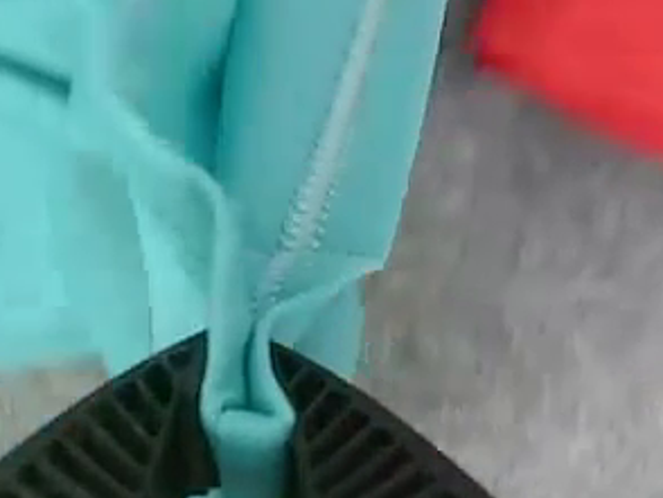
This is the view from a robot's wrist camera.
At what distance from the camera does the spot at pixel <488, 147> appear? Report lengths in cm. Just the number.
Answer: 23.7
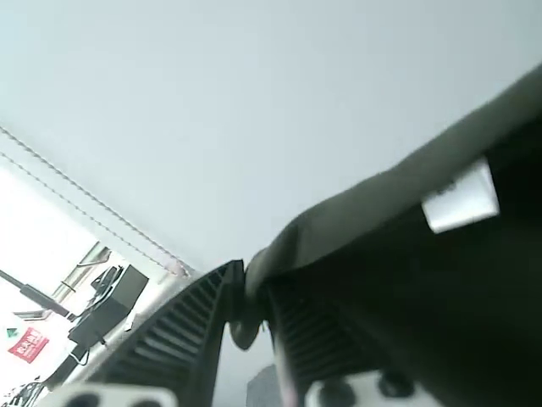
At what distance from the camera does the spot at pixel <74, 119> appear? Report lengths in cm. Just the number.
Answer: 49.3
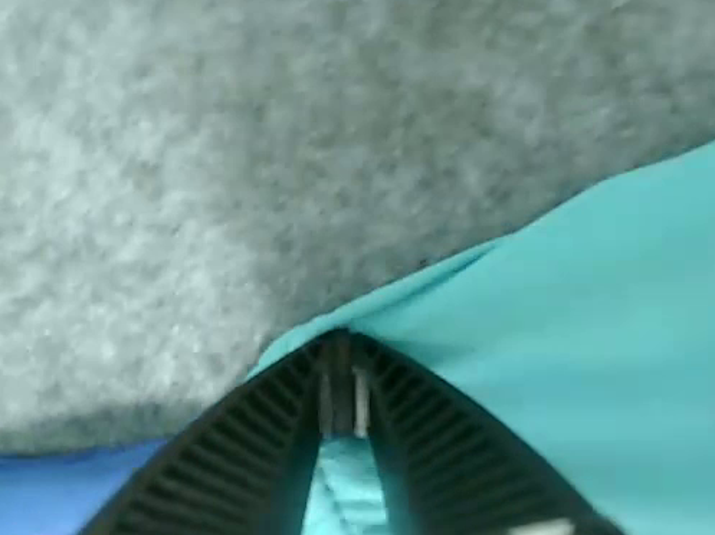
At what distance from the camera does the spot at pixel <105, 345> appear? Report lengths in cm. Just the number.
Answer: 12.8
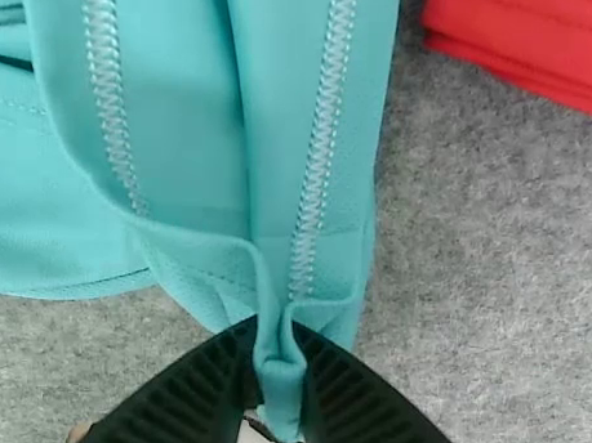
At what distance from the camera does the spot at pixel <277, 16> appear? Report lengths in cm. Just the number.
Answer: 13.4
